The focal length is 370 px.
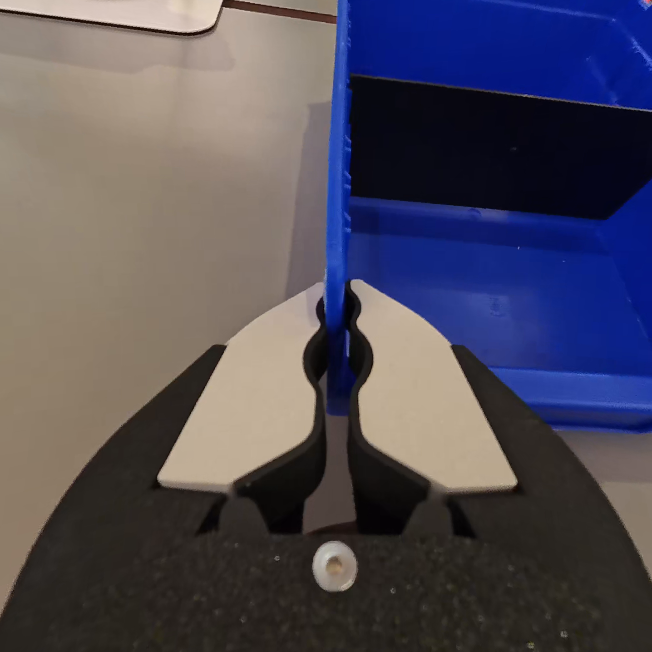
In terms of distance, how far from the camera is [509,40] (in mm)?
263

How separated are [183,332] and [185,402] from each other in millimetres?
121

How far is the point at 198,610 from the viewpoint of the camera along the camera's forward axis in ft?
0.154

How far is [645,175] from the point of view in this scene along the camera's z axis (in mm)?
212

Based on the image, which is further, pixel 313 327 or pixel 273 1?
pixel 273 1

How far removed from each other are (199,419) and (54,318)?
6.29 inches

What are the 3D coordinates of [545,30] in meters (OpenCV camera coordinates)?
(0.162, -0.219, 0.257)

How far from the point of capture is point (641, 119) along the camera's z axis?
7.12 inches

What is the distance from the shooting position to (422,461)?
0.067 m

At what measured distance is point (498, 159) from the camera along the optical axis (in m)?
0.209

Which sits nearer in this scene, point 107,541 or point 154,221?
point 107,541

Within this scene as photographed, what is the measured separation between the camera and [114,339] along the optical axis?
0.612 ft

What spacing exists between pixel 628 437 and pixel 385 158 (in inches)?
7.88

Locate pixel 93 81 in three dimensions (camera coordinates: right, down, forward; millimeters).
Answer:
(-181, -191, 285)

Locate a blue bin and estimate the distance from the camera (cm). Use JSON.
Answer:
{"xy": [517, 19], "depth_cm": 25.3}

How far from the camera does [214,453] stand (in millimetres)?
70

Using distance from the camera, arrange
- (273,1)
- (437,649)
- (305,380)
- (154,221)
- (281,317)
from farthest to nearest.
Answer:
(273,1) → (154,221) → (281,317) → (305,380) → (437,649)

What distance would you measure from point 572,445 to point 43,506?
0.237m

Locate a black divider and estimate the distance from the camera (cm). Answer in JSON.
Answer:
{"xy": [517, 146], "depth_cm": 20.0}
